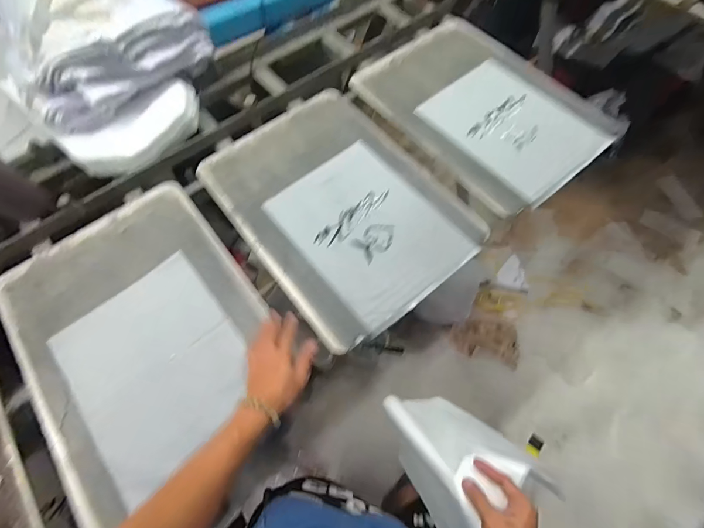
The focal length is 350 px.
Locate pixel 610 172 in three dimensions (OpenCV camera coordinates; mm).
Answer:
(1359, -482, 1833)

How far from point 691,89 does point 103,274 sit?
2.363 metres

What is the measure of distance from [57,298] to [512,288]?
1466 millimetres

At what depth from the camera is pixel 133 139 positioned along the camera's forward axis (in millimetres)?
856

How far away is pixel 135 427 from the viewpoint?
62.7 centimetres

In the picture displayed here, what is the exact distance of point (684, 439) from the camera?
1.159 meters

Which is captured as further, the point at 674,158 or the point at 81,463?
the point at 674,158

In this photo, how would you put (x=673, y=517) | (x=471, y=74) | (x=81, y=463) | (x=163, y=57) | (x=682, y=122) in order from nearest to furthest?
(x=81, y=463), (x=163, y=57), (x=471, y=74), (x=673, y=517), (x=682, y=122)

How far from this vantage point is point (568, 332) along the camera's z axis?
1.370 meters

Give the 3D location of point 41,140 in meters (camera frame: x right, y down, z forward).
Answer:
(-0.705, -0.280, 0.791)

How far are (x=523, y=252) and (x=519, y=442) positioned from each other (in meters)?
0.777

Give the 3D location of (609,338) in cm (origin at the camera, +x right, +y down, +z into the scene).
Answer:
(94.4, 27.2, 127.9)

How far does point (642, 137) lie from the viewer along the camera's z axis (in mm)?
1727

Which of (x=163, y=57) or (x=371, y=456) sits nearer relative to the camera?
(x=163, y=57)

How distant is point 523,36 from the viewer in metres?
1.743

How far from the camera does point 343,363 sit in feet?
4.226

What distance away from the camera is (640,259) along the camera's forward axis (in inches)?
55.50

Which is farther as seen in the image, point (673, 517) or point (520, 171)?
point (673, 517)

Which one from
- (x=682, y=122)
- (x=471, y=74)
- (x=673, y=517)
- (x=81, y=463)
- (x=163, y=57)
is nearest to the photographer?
(x=81, y=463)

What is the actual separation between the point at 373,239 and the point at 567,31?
5.304 ft

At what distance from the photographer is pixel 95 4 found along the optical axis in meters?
0.695

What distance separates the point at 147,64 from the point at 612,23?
213.0 cm

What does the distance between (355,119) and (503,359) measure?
1.044 metres
